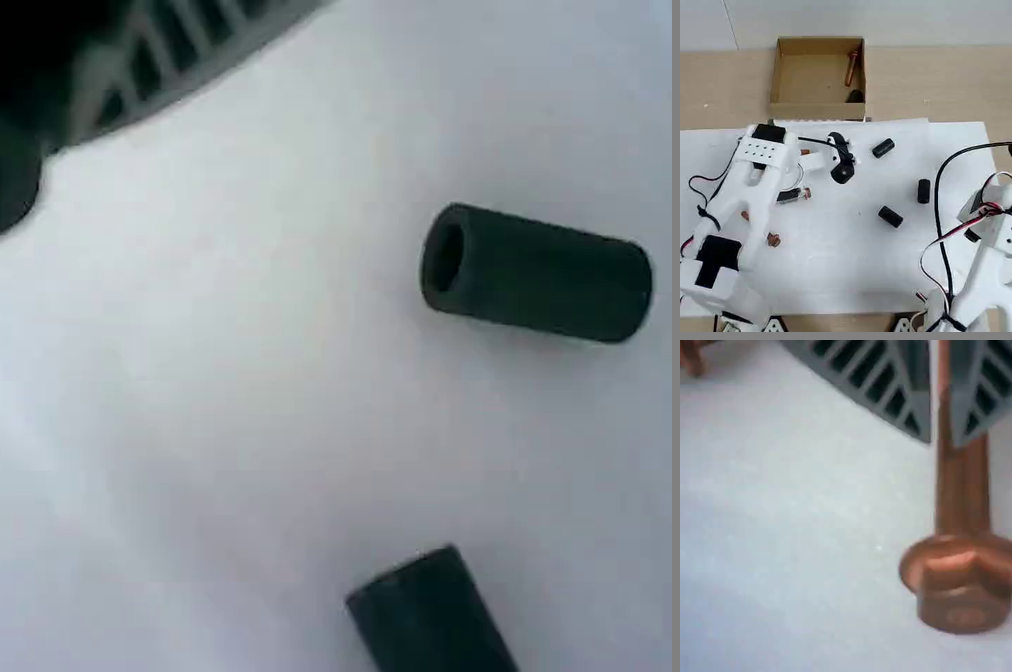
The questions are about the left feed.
How wide should I open the fingers to get around the black cylindrical sleeve at (539, 273)? In inches, please. 0.7
Work out how far the black cylindrical sleeve at (539, 273) is from the camera's viewpoint. In inches, please. 4.3
